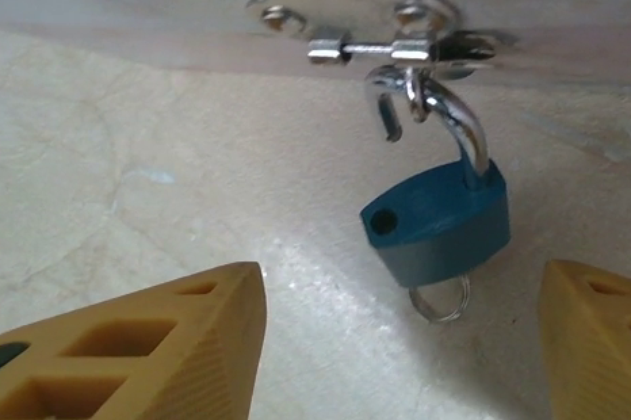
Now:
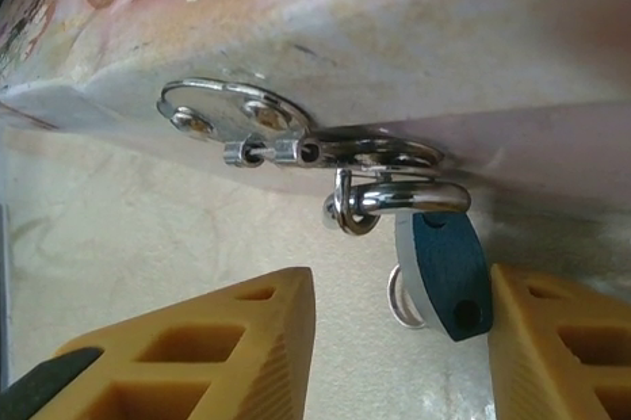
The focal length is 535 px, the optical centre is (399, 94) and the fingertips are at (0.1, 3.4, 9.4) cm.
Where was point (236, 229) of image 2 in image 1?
[134, 117]
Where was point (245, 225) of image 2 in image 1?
[146, 112]
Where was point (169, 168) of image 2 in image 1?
[9, 58]
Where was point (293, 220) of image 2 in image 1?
[210, 101]
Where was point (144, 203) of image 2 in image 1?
out of view
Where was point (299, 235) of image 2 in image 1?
[222, 115]
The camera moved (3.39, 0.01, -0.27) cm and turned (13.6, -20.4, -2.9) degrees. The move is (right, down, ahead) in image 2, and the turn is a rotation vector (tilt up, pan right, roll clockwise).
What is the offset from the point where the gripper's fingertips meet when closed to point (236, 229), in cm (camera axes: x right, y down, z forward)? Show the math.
Same point in image 1: (134, 117)
Lens distortion: small
With the camera's turn undone = (134, 117) rotated by (-13.6, 20.4, 2.9) degrees = (335, 232)
Disparity in x = 335 - 236 = 99 px
Pixels from centre = 335 - 399 = -64 px
Depth = (focal length * move right - pixels from centre * move ahead) / disparity = (535 * 3.39 - (-64) * (-0.27)) / 99 = (1813.65 - 17.28) / 99 = 1796.37 / 99 = 18.1 cm
Right of the camera = (x - centre x) * depth / focal length = (236 - 399) * 18.1 / 535 = -5.5 cm
Down from the camera = (y - centre y) * depth / focal length = (229 - 94) * 18.1 / 535 = 4.6 cm
From the fingertips = (right, down, depth) - fingertips = (-5.5, 4.6, 18.1) - (0.1, 3.4, 9.4) = (-5.6, 1.2, 8.7) cm
Between the fingers? no
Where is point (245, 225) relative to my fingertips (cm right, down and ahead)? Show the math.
Same point in image 1: (146, 112)
Lens distortion: small
With the camera's turn undone = (146, 112) rotated by (-13.6, 20.4, 2.9) degrees = (346, 228)
Disparity in x = 346 - 245 = 101 px
Pixels from centre = 346 - 399 = -53 px
Depth = (focal length * move right - pixels from centre * move ahead) / disparity = (535 * 3.39 - (-53) * (-0.27)) / 101 = (1813.65 - 14.31) / 101 = 1799.34 / 101 = 17.8 cm
Right of the camera = (x - centre x) * depth / focal length = (245 - 399) * 17.8 / 535 = -5.1 cm
Down from the camera = (y - centre y) * depth / focal length = (225 - 94) * 17.8 / 535 = 4.4 cm
From the fingertips = (right, down, depth) - fingertips = (-5.1, 4.4, 17.8) - (0.1, 3.4, 9.4) = (-5.2, 1.0, 8.4) cm
Between the fingers? no
